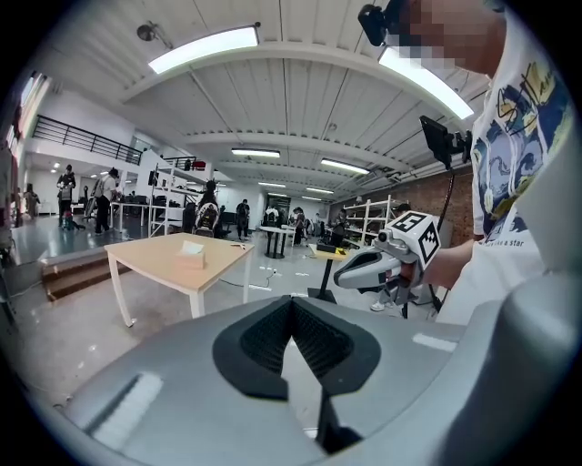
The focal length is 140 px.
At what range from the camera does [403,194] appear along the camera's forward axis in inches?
116.84

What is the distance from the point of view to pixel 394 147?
215.3 centimetres

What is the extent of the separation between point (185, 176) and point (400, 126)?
14.707 ft

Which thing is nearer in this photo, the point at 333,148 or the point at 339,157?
the point at 333,148

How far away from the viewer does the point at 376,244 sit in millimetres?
235

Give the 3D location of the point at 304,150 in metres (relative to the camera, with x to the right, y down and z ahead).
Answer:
(0.358, -2.014, 3.180)

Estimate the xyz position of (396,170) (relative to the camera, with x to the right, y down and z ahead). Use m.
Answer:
(2.686, -1.500, 2.784)

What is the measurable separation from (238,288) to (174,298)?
94.3 centimetres

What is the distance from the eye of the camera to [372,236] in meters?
3.65

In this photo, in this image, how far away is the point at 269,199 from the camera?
5443 millimetres

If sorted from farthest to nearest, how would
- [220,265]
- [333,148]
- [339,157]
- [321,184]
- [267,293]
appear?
1. [321,184]
2. [339,157]
3. [333,148]
4. [267,293]
5. [220,265]

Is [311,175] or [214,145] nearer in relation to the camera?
[214,145]

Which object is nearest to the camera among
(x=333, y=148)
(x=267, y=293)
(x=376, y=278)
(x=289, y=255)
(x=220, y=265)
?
(x=376, y=278)

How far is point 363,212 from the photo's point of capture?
14.258 feet

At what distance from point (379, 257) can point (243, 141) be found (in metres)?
3.41

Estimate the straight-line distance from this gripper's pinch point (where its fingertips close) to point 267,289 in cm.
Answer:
217.5

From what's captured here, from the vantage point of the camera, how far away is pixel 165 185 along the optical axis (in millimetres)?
2273

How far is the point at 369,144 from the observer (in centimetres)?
233.2

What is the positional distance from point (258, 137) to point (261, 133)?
0.392ft

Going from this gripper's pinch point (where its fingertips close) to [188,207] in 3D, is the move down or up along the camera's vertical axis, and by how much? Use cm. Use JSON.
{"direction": "up", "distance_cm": 51.1}

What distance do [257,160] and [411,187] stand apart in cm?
453.3

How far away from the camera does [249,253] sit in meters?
1.36

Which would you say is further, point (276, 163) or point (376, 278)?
point (276, 163)

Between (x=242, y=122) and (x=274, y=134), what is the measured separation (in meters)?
0.70

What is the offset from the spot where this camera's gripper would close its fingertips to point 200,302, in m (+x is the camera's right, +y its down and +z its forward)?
(-0.451, 0.306, 0.454)

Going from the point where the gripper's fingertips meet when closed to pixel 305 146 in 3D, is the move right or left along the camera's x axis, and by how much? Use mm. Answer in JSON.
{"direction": "right", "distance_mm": 317}

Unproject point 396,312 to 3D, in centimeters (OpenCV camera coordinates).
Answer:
(171.1, 133.2, 169.6)
